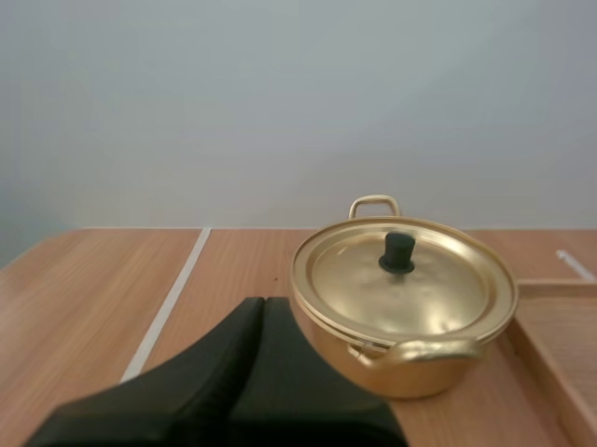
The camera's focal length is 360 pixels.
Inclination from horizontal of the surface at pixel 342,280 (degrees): 11
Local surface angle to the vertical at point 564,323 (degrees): 90
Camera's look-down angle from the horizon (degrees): 27
